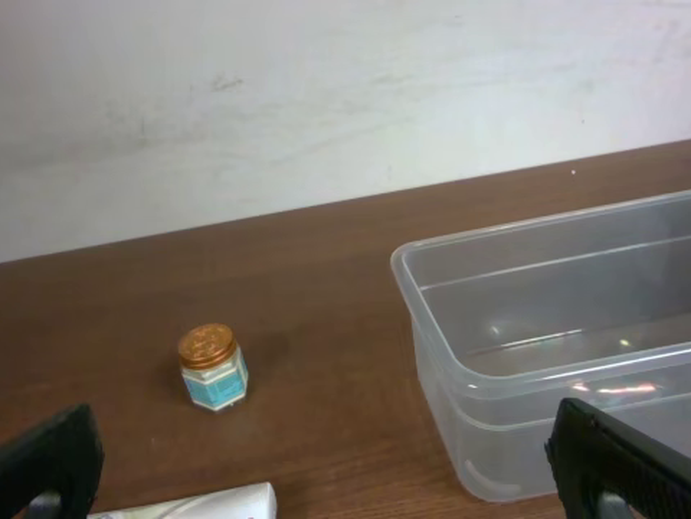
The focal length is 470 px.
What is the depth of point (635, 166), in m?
0.59
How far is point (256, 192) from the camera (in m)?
0.61
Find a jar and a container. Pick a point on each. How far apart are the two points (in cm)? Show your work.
Jar: at (215, 372), depth: about 31.5 cm
Container: at (556, 300), depth: about 33.3 cm
Offset in the image plane: about 24.4 cm
Depth offset = 33.3 - 31.5 = 1.8 cm
Distance = sqrt(offset in the image plane^2 + depth offset^2) = sqrt(24.4^2 + 1.8^2) = 24.5 cm
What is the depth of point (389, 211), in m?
0.58
